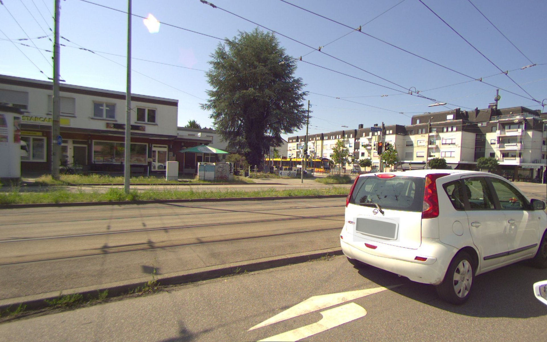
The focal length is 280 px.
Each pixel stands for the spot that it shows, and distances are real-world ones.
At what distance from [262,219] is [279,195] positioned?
4.86 metres

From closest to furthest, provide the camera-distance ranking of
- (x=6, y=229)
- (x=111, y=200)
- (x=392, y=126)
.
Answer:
1. (x=6, y=229)
2. (x=111, y=200)
3. (x=392, y=126)

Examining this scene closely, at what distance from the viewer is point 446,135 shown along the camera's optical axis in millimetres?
63822

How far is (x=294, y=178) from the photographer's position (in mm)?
28483

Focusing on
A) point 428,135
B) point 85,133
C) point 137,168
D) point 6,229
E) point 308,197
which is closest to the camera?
point 6,229

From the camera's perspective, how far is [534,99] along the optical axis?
49.8 ft

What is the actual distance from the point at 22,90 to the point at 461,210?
2837 cm

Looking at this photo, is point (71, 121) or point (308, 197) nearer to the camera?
point (308, 197)

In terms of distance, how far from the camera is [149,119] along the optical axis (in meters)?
29.3

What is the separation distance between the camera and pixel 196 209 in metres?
8.75

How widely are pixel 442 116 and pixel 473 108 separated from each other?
644 centimetres

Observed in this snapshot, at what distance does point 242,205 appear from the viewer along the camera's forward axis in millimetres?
9775

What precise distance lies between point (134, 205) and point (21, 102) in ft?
66.2

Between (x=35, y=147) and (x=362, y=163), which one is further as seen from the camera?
(x=362, y=163)

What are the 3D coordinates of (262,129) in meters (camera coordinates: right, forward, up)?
(-1.92, 40.08, 5.92)

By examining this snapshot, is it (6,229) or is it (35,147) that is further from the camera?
(35,147)

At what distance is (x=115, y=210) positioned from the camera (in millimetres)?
8012

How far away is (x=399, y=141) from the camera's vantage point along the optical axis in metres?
73.2

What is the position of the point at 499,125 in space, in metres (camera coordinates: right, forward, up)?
(48.12, 60.17, 9.73)

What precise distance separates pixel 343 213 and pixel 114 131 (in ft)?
82.2

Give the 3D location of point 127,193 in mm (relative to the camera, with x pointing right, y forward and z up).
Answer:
(-5085, 9603, -654)

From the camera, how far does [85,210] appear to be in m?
7.78

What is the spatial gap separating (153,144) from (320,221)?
1148 inches
